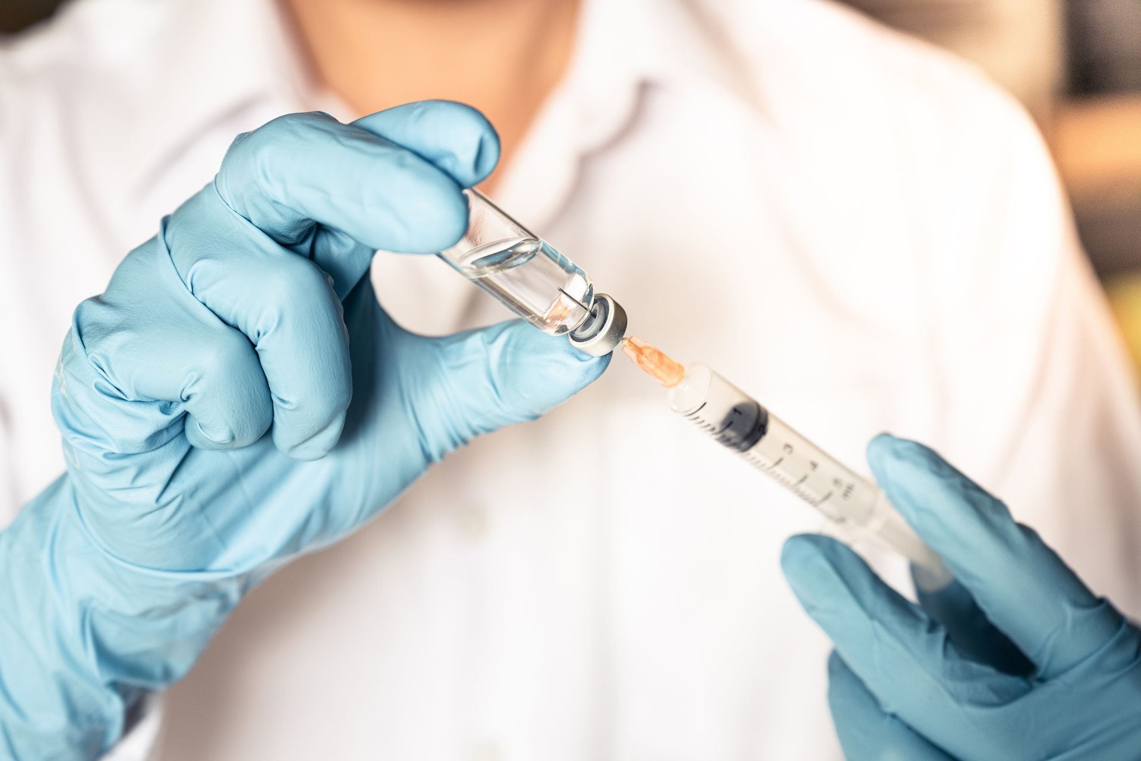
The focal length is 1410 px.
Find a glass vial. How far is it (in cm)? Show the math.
Location: (520, 269)
Edges: (463, 193), (585, 321)
Size in the image = sqrt((585 - 463)**2 + (321 - 193)**2) = 177 px
Actual size ~ 4.1 cm
Depth = focal length * actual size / size in the image = 1410 * 4.1 / 177 = 32.7 cm
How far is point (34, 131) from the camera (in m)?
0.47
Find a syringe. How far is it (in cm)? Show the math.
Location: (788, 458)
Edges: (624, 339), (951, 578)
Size in the image = sqrt((951 - 624)**2 + (578 - 339)**2) = 405 px
Actual size ~ 11.0 cm
Depth = focal length * actual size / size in the image = 1410 * 11.0 / 405 = 38.3 cm
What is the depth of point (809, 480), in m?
0.39
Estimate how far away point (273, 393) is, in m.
0.33
